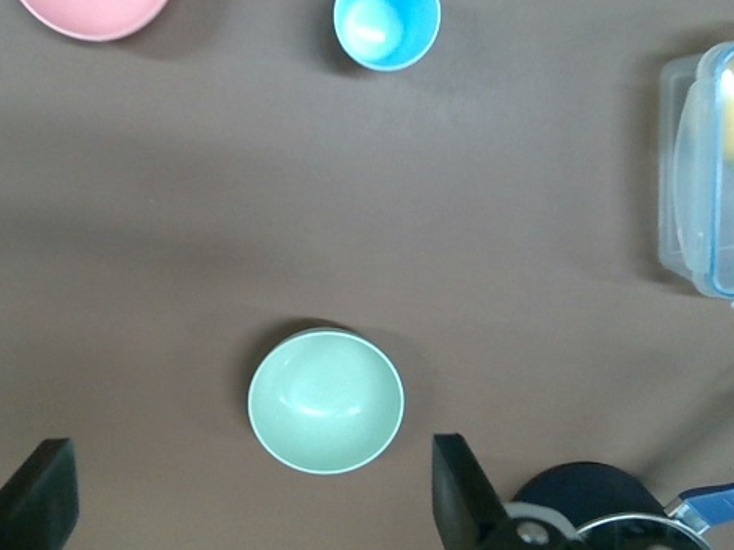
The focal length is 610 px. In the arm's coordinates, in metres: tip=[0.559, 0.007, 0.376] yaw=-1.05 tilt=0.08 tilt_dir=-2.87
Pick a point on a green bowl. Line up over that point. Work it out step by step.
Green bowl: at (325, 400)
Going straight down, the gripper lands at: (287, 207)
Error right in the image ≈ 0.033 m
Error up in the image ≈ -0.183 m
Image right, in the arm's axes = (cos(yaw), sin(yaw)) = (cos(-1.05), sin(-1.05)) = (0.498, -0.867)
Image up, in the arm's axes = (-sin(yaw), cos(yaw)) = (0.867, 0.498)
Move = error right · image right + error up · image up = 0.033 · (0.498, -0.867) + (-0.183) · (0.867, 0.498) = (-0.142, -0.120) m
New position = tip + move = (0.559, 0.007) + (-0.142, -0.120) = (0.417, -0.113) m
Length of the move = √((-0.142)² + (-0.120)²) = 0.186 m
Already lined up (within 0.02 m)? 0.186 ≥ 0.02, so no
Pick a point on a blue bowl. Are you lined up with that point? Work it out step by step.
Blue bowl: at (388, 8)
Going straight down, the gripper lands at: (287, 207)
Error right in the image ≈ 0.086 m
Error up in the image ≈ 0.166 m
Image right, in the arm's axes = (cos(yaw), sin(yaw)) = (cos(-1.05), sin(-1.05)) = (0.498, -0.867)
Image up, in the arm's axes = (-sin(yaw), cos(yaw)) = (0.867, 0.498)
Move = error right · image right + error up · image up = 0.086 · (0.498, -0.867) + 0.166 · (0.867, 0.498) = (0.187, 0.008) m
New position = tip + move = (0.559, 0.007) + (0.187, 0.008) = (0.746, 0.015) m
Length of the move = √(0.187² + 0.008²) = 0.187 m
Lined up (within 0.02 m)? 0.187 ≥ 0.02, so no
